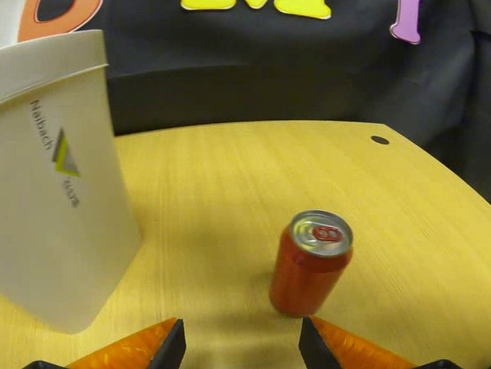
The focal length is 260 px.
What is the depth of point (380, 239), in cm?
33.0
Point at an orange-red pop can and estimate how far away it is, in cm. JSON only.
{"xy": [310, 263], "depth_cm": 18.2}
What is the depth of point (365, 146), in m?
0.58
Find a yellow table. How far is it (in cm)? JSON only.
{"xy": [442, 247], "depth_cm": 32.7}
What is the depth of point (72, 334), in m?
0.20
